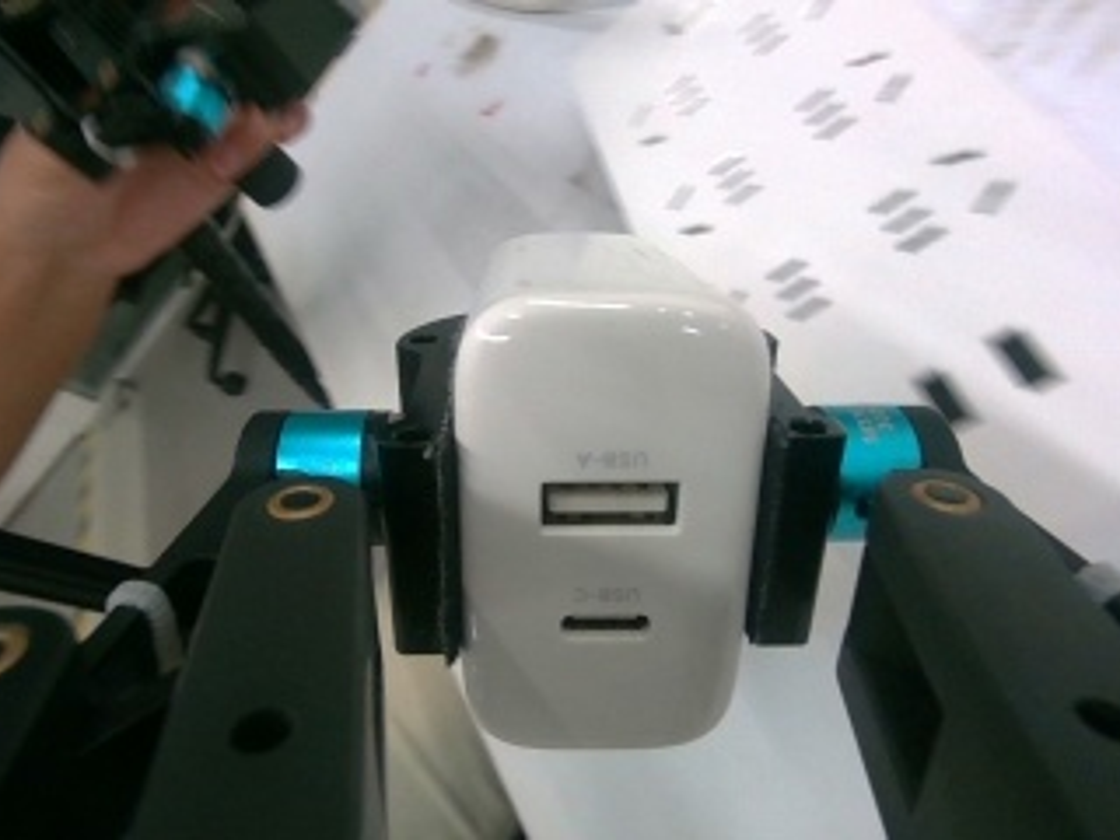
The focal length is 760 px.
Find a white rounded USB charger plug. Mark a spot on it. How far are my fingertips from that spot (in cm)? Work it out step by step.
Where the fingertips would meet: pixel (577, 463), depth ≈ 11.2 cm
White rounded USB charger plug: pixel (603, 509), depth ≈ 8.6 cm
Forward = object depth - fingertip depth = 8.6 - 11.2 = -2.6 cm
Right of the fingertips ≈ 0.1 cm
Down from the fingertips ≈ 0.4 cm
Distance = √(forward² + right² + down²) = √((-2.6)² + 0.1² + 0.4²) = 2.6 cm
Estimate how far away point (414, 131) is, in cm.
40.4
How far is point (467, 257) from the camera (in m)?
0.319
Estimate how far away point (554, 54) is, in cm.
33.9
